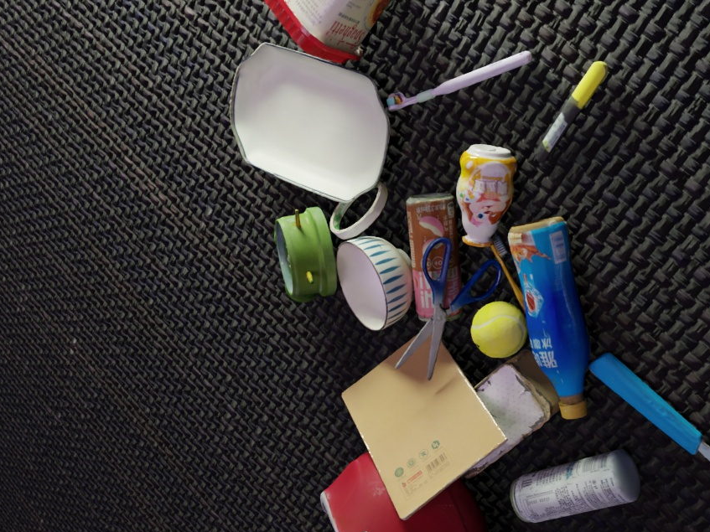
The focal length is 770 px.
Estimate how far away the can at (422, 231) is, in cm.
91.0
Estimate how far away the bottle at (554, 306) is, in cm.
83.6
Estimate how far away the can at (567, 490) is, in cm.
88.4
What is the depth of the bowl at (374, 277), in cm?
94.8
